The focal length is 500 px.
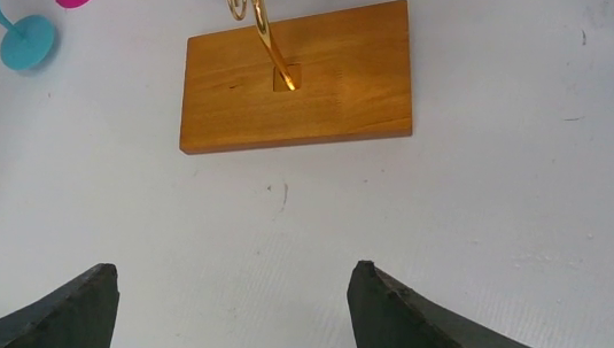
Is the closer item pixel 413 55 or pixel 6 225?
pixel 413 55

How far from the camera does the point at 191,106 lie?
0.48 meters

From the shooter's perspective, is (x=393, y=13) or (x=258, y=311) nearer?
(x=258, y=311)

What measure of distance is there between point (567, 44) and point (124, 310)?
1.469 feet

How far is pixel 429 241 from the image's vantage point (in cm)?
41.1

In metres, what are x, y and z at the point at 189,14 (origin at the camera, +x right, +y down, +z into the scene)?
(-0.128, -0.173, 0.538)

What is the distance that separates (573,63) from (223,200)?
30.9 cm

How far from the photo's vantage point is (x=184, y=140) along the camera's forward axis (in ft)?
1.54

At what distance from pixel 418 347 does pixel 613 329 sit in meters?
0.34

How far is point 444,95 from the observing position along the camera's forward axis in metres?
0.44

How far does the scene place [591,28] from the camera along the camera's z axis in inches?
17.08

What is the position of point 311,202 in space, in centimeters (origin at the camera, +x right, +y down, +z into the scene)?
(0.3, 2.6, 44.3)

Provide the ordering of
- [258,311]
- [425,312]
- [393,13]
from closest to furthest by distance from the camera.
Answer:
[425,312] → [258,311] → [393,13]

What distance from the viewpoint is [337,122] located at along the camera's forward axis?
1.439 feet

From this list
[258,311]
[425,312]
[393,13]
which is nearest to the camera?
[425,312]

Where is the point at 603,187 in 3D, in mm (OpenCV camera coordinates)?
(215, 11, 395)

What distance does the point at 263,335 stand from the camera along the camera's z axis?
416 millimetres

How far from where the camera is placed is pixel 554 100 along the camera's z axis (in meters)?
0.42

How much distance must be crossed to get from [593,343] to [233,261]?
0.917ft

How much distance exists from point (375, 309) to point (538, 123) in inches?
13.64

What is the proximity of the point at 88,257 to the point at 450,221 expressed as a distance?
34.6 cm

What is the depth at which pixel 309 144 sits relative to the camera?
1.505 feet

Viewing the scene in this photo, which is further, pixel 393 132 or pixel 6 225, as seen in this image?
pixel 6 225
